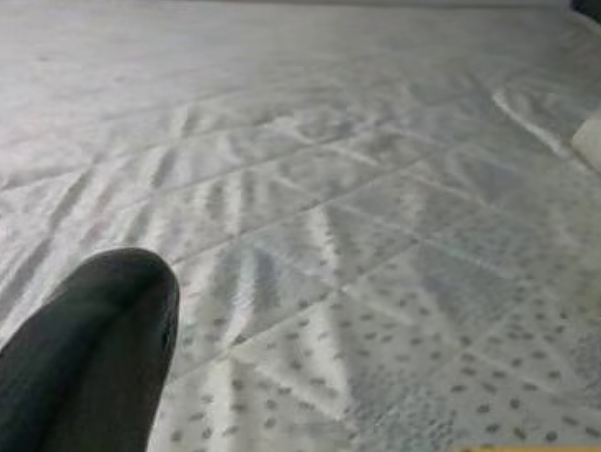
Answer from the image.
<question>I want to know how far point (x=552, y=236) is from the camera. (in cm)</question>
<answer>53.4</answer>
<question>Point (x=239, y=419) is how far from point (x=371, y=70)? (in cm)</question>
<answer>67.5</answer>
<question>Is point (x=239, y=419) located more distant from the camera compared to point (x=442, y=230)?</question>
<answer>no</answer>
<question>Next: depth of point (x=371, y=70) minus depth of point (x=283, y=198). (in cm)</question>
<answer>35.3</answer>
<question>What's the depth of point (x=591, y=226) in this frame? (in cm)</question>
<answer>55.4</answer>
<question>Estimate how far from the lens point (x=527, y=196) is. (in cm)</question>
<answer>59.9</answer>
